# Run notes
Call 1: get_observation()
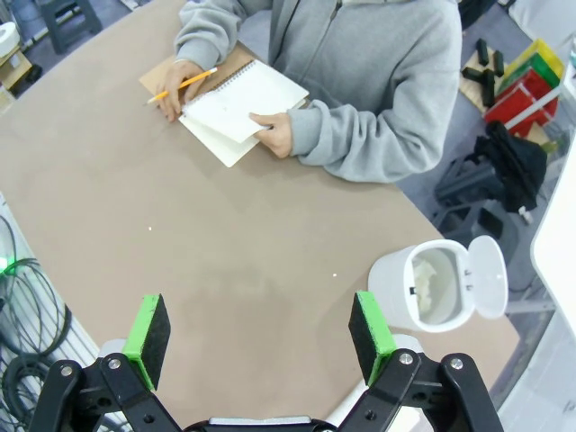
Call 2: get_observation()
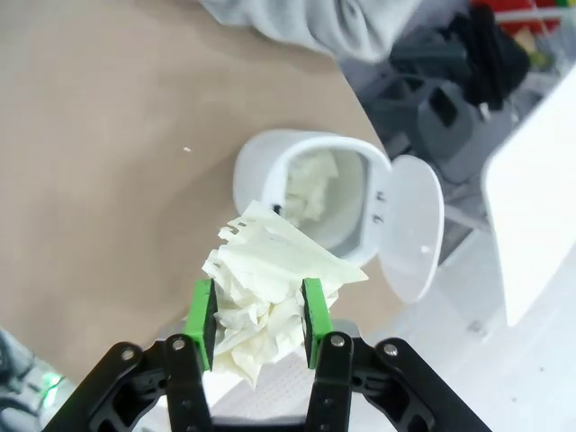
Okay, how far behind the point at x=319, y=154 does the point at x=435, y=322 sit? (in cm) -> ~119.5 centimetres
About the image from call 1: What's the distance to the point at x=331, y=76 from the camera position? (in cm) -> ~60.1 centimetres
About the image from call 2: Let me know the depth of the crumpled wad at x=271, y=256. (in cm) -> ~14.4 centimetres
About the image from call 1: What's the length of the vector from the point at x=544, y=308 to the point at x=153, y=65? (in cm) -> ~130.0 centimetres
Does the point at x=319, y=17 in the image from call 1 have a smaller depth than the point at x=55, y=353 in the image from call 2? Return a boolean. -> false
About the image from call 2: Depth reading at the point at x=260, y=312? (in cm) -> ~13.9 centimetres
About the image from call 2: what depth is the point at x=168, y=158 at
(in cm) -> ~35.3 centimetres
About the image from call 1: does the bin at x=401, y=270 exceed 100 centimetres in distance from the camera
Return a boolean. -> false
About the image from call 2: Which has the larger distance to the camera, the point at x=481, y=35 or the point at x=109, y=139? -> the point at x=481, y=35
